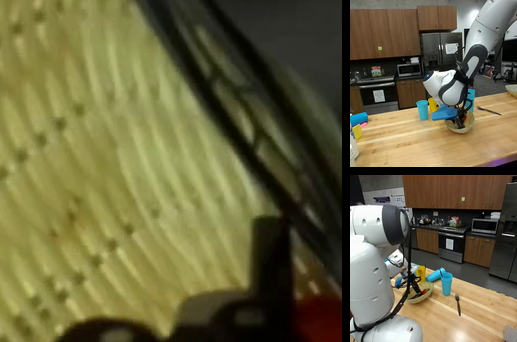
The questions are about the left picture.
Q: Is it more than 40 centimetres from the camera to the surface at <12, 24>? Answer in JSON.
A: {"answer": false}
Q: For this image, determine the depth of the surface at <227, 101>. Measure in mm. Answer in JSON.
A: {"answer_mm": 161}
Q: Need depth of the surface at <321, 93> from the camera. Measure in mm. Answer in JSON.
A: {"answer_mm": 146}
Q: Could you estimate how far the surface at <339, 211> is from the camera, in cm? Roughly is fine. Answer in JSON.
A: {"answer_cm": 16}
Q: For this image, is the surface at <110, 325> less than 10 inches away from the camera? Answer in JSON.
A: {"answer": true}
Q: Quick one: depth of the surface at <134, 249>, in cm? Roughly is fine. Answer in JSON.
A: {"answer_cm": 20}
